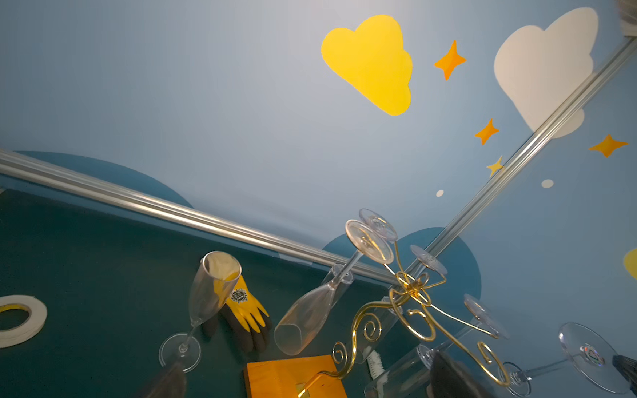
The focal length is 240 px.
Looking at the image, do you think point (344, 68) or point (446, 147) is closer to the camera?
point (344, 68)

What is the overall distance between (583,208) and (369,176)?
1.822 feet

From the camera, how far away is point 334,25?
1.633 ft

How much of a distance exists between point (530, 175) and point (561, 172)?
0.067m

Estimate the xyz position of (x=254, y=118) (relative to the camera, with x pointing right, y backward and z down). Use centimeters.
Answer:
(-13.8, -53.4, -15.5)

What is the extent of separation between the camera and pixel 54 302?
34.6 centimetres

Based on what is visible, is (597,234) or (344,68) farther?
(597,234)

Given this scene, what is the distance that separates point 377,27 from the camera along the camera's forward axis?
0.522 m

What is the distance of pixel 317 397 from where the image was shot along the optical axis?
0.441 m

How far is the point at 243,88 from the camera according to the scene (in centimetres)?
50.1

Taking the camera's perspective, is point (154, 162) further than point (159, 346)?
Yes

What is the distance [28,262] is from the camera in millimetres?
369

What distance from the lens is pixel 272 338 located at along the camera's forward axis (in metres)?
0.511

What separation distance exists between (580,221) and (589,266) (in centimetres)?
11.0

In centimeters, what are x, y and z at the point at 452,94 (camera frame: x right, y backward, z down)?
(32.4, -64.7, -23.2)

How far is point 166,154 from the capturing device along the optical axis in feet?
1.692

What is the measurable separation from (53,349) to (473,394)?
1.640 feet

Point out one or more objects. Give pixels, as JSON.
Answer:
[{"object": "tape roll", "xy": [6, 321]}]
